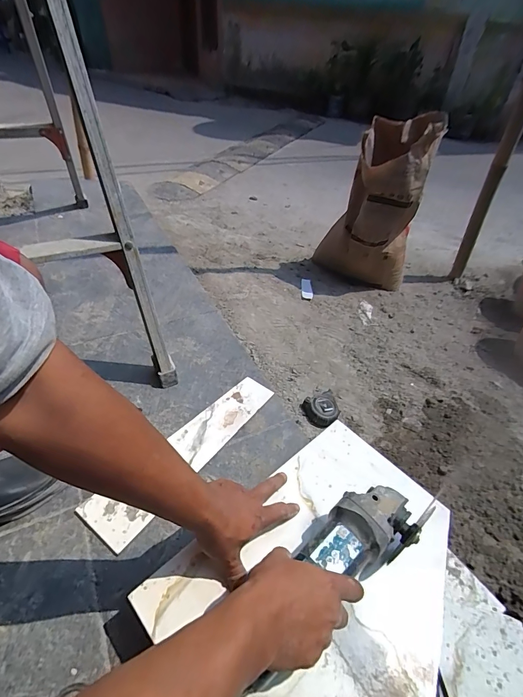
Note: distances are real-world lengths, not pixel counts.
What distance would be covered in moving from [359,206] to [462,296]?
58.4 cm

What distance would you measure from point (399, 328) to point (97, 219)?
1.227 metres

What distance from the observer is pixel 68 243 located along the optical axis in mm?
615

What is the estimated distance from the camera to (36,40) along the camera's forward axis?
107.1 cm

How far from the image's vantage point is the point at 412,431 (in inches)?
32.24

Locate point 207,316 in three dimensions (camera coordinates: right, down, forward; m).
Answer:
(-0.145, -0.085, 0.979)

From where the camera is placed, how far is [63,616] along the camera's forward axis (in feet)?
1.563

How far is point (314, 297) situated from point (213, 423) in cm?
67.1

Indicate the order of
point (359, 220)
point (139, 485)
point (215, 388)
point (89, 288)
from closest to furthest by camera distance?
point (139, 485) → point (215, 388) → point (89, 288) → point (359, 220)

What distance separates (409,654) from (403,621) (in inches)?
1.13

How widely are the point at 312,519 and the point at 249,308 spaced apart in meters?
0.683

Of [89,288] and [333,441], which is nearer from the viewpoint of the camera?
[333,441]

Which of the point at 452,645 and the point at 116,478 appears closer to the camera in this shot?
the point at 116,478

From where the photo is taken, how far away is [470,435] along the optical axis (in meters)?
0.822

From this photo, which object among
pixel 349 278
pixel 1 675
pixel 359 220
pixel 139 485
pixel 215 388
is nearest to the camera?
pixel 139 485

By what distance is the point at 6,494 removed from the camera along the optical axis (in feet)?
1.765

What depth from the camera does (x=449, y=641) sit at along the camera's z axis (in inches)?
17.94

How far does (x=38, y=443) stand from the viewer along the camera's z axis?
275 mm

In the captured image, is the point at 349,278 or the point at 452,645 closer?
the point at 452,645

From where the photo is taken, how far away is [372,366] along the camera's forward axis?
39.36 inches

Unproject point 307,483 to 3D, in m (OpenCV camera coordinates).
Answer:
(0.069, 0.204, 0.547)

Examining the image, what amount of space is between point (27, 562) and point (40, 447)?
0.374 m

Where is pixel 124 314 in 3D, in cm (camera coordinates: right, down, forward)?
(-36.1, -9.0, 96.3)
